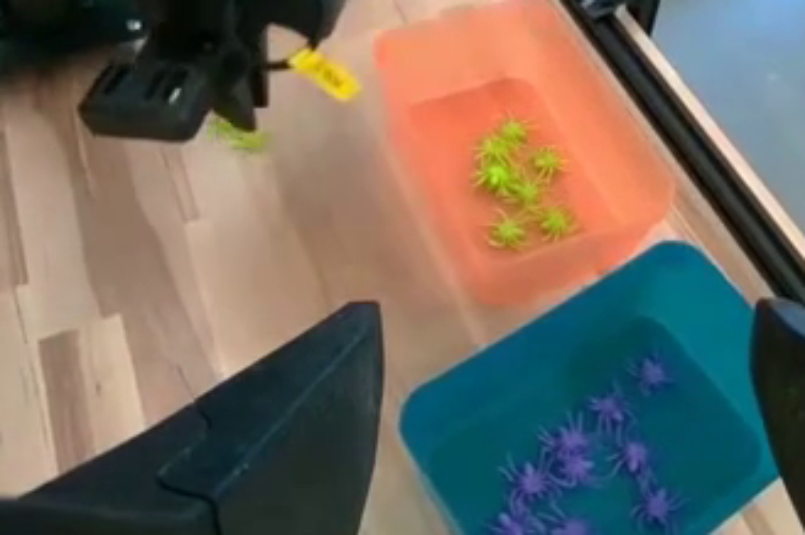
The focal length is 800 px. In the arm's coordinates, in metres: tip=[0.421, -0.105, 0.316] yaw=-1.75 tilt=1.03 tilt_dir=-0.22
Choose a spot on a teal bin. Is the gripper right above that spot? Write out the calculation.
Teal bin: pixel (661, 310)
Where the gripper would land: below the image
Error right in the image ≈ 0.100 m
Error up in the image ≈ 0.183 m
Image right, in the arm's axes = (cos(yaw), sin(yaw)) = (cos(-1.75), sin(-1.75)) = (-0.178, -0.984)
Image up, in the arm's axes = (-sin(yaw), cos(yaw)) = (0.984, -0.178)
Move = error right × image right + error up × image up = 0.100 × (-0.178, -0.984) + 0.183 × (0.984, -0.178) = (0.162, -0.131) m
Goal = tip + move = (0.421, -0.105) + (0.162, -0.131) = (0.583, -0.236) m
Length of the move = √(0.162² + (-0.131)²) = 0.208 m
Lined up (within 0.02 m)? 0.208 ≥ 0.02, so no
